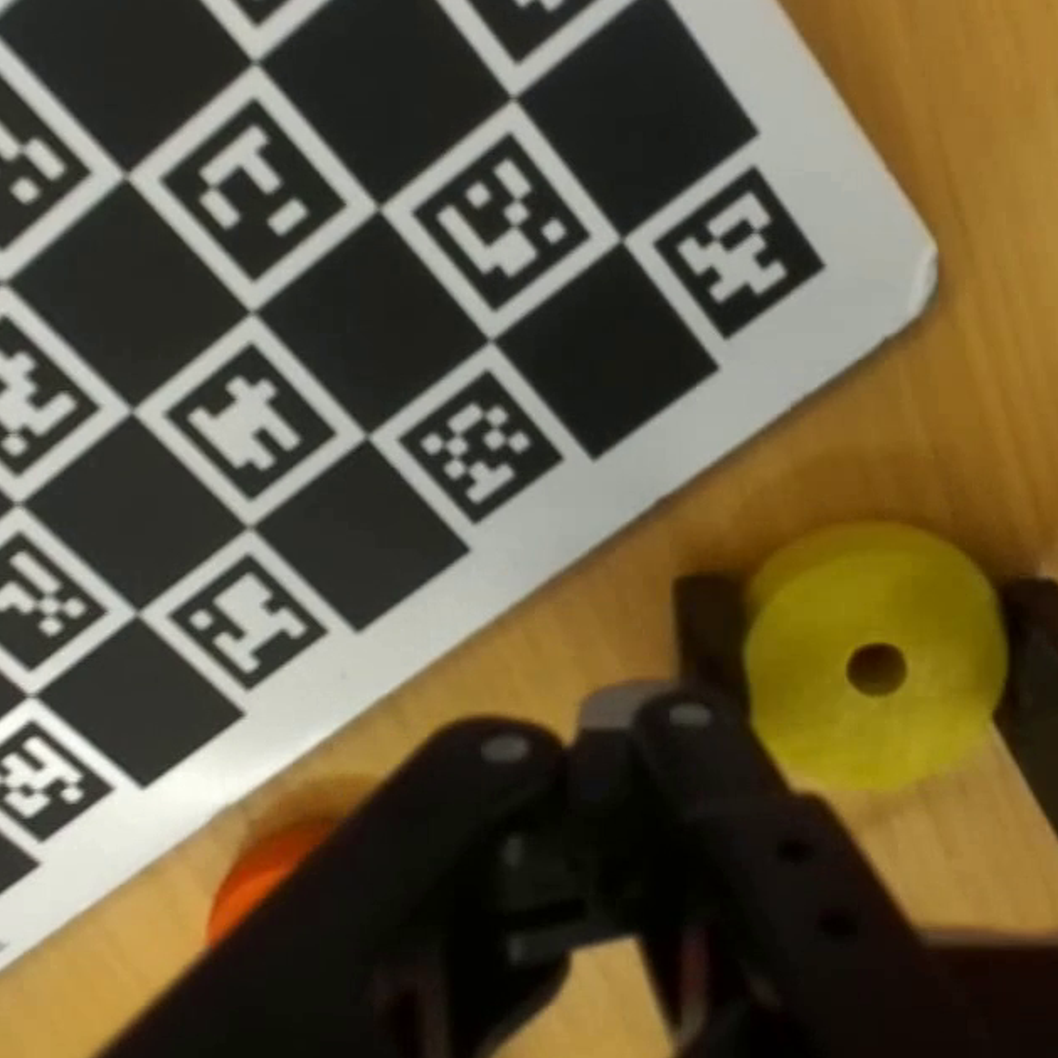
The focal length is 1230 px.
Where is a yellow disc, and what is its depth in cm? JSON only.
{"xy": [878, 643], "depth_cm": 15.6}
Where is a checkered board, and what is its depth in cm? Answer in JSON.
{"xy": [227, 234], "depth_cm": 14.2}
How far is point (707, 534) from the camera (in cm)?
16.7
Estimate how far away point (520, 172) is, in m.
0.141
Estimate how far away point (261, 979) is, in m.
0.089
